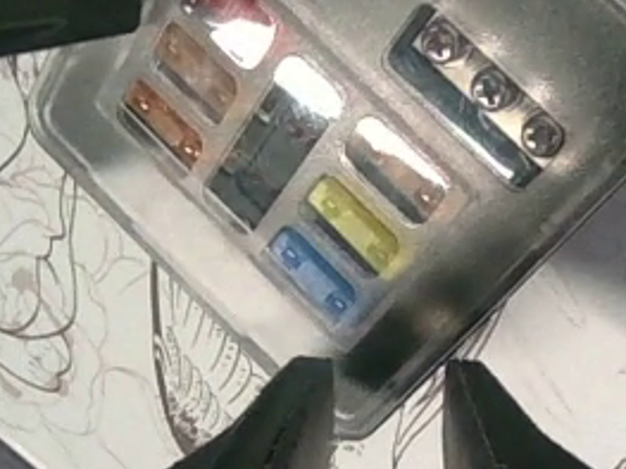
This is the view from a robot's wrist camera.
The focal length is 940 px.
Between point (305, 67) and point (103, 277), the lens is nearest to point (305, 67).
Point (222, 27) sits fifteen centimetres from the camera.
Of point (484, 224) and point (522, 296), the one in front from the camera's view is point (484, 224).
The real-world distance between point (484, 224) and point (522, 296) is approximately five centimetres.
